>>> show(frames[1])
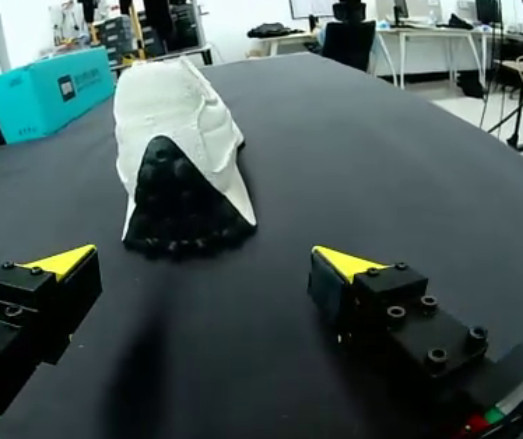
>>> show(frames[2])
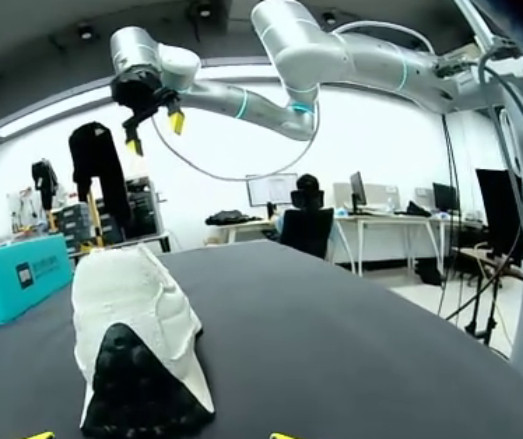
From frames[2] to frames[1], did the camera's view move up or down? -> Down.
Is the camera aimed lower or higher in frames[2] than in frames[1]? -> Higher.
